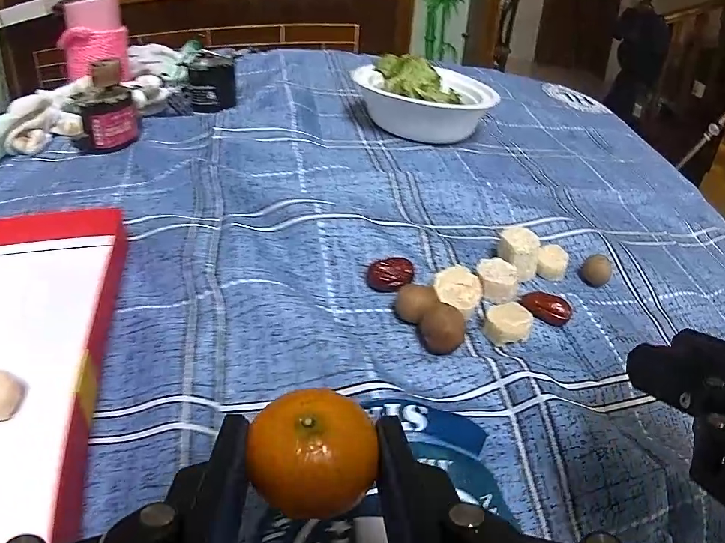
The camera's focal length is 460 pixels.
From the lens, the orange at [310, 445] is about 100 mm away.
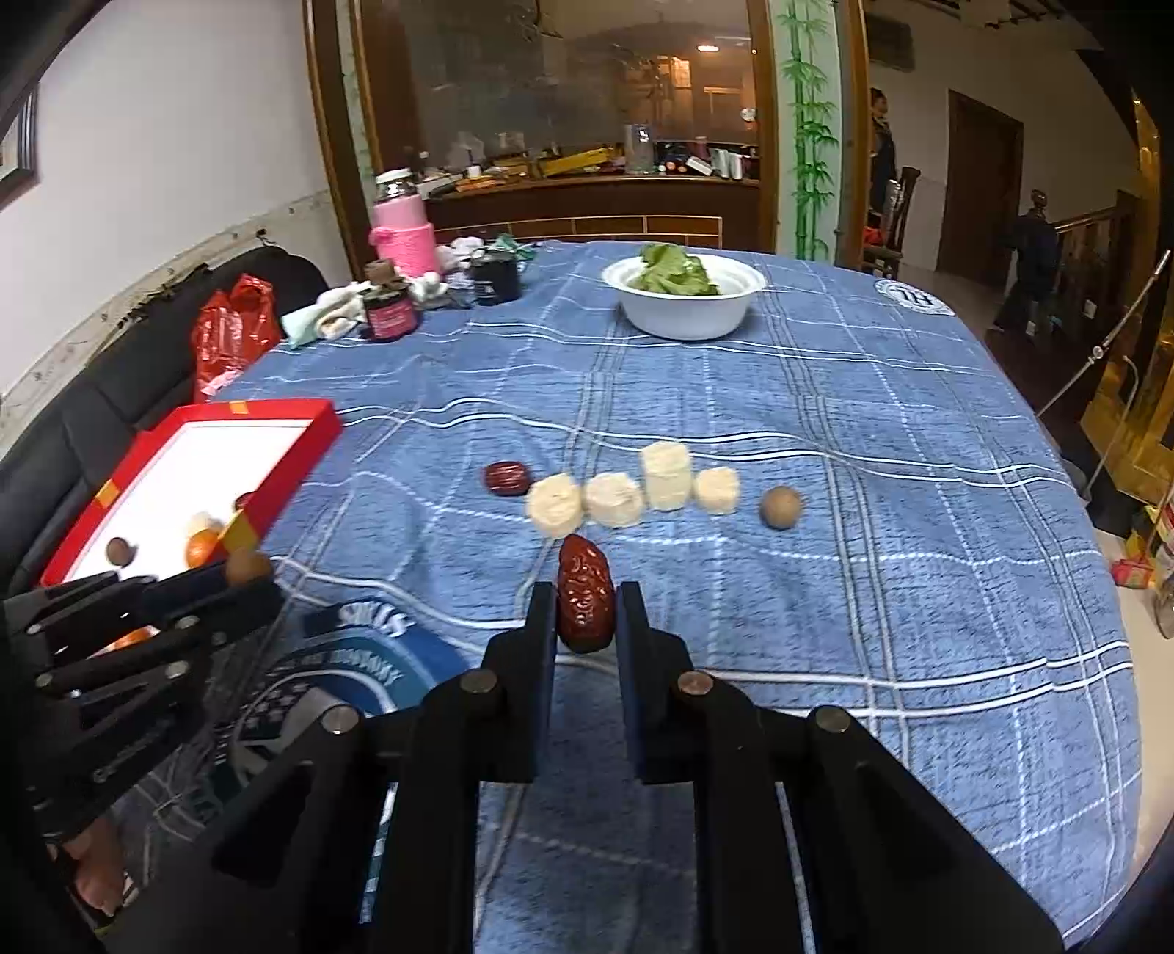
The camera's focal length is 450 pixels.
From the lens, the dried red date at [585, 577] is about 117 mm away.
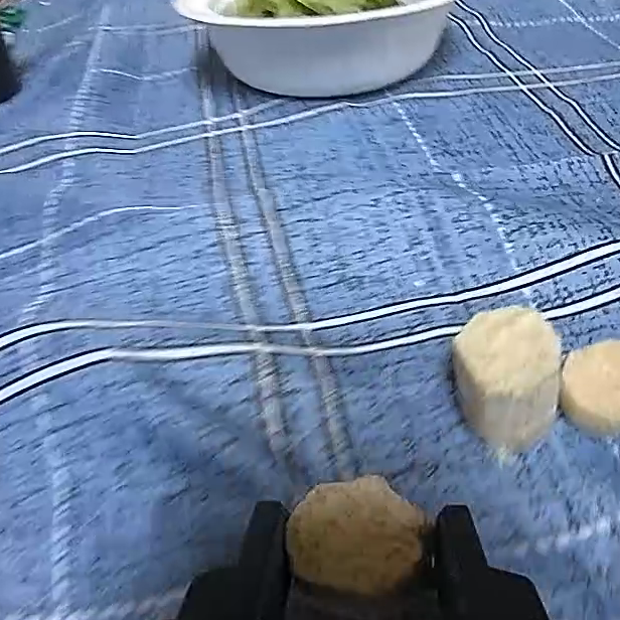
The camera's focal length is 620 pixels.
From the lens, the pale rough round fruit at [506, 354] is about 146 mm away.
